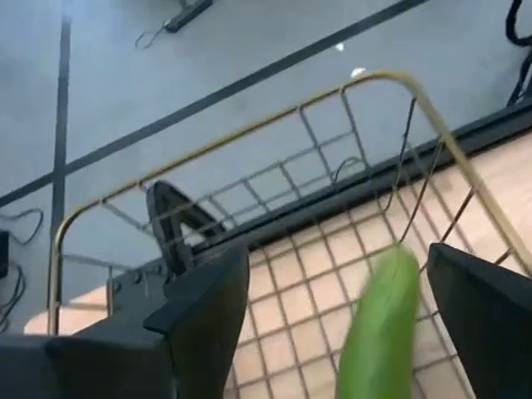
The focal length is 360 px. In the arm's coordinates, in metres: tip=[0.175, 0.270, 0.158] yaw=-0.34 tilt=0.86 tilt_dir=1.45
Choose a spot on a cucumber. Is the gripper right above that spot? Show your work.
Cucumber: pixel (378, 347)
Going straight down, the gripper lands at: (370, 319)
Offset right in the image ≈ 0.003 m
Offset up in the image ≈ -0.014 m
Image right, in the arm's axes = (cos(yaw), sin(yaw)) = (cos(-0.34), sin(-0.34)) = (0.943, -0.333)
Image up, in the arm's axes = (-sin(yaw), cos(yaw)) = (0.333, 0.943)
Move = offset right · image right + offset up · image up = 0.003 · (0.943, -0.333) + (-0.014) · (0.333, 0.943) = (-0.002, -0.014) m
Target = tip + move = (0.175, 0.270) + (-0.002, -0.014) = (0.173, 0.256) m
Length of the move = √((-0.002)² + (-0.014)²) = 0.014 m
Lined up (within 0.02 m)? 0.014 < 0.02, so yes
